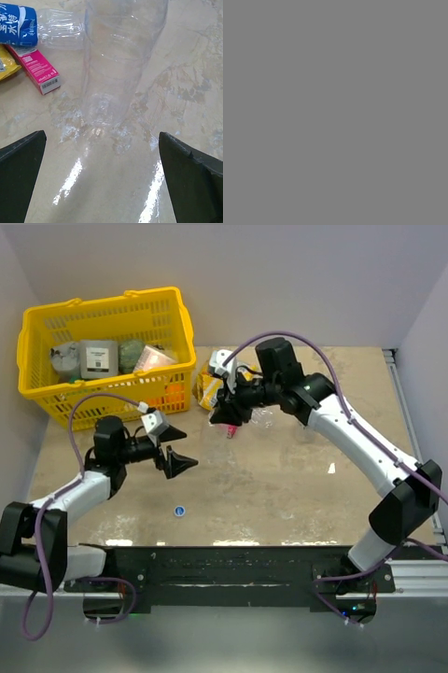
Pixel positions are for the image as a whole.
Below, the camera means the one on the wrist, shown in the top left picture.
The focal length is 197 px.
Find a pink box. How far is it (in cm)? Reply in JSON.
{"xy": [36, 70], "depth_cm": 31.1}
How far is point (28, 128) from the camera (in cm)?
29.3
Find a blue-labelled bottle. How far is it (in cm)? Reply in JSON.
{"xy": [14, 24], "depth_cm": 29.9}
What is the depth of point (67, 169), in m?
0.270
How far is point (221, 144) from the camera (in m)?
0.327
